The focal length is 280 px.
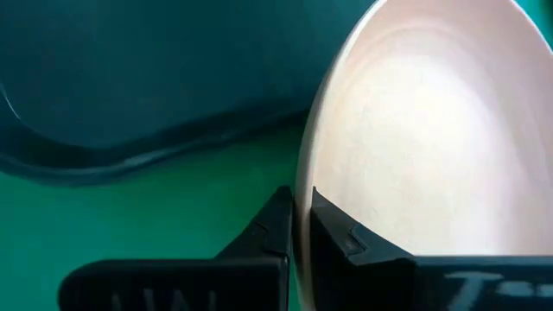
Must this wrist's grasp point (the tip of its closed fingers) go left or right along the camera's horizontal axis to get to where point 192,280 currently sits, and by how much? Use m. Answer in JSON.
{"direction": "left", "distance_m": 0.021}

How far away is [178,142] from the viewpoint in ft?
0.58

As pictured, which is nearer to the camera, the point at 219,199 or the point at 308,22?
the point at 219,199

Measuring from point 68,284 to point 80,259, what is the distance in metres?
0.15

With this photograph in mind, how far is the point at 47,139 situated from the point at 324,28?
19.3 cm

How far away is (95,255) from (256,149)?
11.3 centimetres

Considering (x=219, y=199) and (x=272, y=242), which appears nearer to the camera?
(x=272, y=242)

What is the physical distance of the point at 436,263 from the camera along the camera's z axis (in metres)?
0.04

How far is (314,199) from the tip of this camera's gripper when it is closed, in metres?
0.02

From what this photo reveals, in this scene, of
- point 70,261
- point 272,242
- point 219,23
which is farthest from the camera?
point 219,23

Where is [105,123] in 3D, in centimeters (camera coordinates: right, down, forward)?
(-10.1, -1.8, 16.8)

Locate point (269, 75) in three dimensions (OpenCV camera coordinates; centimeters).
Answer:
(-0.4, -5.4, 19.5)

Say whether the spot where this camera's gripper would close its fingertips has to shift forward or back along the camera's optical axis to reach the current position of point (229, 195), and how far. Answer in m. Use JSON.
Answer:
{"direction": "forward", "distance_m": 0.074}

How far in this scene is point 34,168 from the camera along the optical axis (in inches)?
6.16

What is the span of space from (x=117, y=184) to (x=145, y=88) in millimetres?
61

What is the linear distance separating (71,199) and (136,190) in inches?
1.37

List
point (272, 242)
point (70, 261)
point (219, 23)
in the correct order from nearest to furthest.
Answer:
point (272, 242), point (70, 261), point (219, 23)

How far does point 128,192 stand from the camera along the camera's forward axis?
6.65 inches

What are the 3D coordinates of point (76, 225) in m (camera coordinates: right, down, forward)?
(-0.113, 0.041, 0.160)

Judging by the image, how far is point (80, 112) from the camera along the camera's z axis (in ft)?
0.54

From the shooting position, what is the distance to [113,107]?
6.67 inches

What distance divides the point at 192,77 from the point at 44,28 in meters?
0.09

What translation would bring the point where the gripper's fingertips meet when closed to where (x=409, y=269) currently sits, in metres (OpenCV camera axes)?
(0.007, -0.004, -0.073)

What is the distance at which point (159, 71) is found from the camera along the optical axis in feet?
0.58

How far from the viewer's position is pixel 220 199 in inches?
7.14

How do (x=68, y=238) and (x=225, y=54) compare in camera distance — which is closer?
(x=68, y=238)

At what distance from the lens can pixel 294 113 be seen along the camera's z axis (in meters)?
0.20
